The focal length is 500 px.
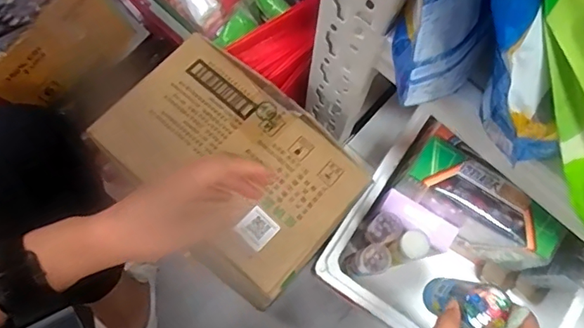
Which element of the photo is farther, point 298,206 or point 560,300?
point 560,300

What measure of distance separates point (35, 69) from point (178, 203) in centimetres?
38.5

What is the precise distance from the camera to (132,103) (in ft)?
1.91

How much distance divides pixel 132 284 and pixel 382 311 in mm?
410

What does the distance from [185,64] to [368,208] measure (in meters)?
0.30

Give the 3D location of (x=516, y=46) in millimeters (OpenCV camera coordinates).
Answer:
(125, -66, 280)

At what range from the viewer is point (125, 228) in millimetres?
383

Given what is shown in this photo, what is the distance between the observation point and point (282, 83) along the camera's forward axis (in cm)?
70.0

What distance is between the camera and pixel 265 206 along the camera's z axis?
1.860 ft

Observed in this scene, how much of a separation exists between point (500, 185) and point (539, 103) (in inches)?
9.96

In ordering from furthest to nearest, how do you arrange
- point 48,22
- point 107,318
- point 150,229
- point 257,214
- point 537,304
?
point 107,318
point 537,304
point 48,22
point 257,214
point 150,229

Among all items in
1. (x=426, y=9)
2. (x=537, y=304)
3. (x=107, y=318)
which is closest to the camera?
(x=426, y=9)

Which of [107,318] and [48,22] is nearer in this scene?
[48,22]

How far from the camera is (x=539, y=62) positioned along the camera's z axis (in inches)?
11.56

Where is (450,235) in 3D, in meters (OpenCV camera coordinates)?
(0.202, 0.091, 0.639)

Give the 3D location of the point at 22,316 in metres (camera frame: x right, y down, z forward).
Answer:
(-0.199, 0.112, 0.369)

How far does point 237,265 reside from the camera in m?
0.55

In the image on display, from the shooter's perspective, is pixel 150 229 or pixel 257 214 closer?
pixel 150 229

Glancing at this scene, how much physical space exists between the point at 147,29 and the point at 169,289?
0.44m

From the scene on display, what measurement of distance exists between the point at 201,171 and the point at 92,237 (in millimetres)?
96

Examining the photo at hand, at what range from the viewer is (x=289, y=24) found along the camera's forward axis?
665 millimetres

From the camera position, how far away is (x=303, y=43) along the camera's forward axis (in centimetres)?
66.4

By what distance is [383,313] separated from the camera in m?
0.65
